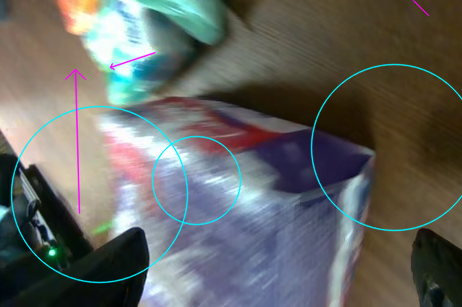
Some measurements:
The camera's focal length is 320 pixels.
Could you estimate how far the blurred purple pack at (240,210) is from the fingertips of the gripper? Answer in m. 0.015 metres
